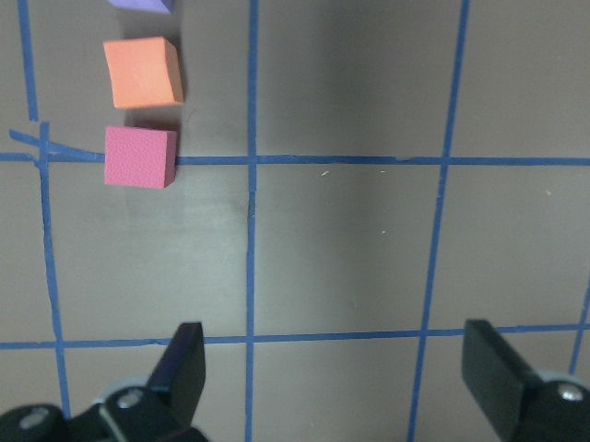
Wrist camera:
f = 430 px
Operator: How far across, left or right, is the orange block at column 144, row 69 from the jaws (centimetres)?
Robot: 17.3 centimetres left
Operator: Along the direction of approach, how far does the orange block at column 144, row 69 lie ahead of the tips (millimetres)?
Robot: approximately 291 millimetres
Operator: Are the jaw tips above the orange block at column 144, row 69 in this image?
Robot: no
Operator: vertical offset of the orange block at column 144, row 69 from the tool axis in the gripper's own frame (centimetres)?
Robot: 12.8 centimetres up
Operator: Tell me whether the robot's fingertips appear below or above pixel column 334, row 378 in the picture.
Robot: above
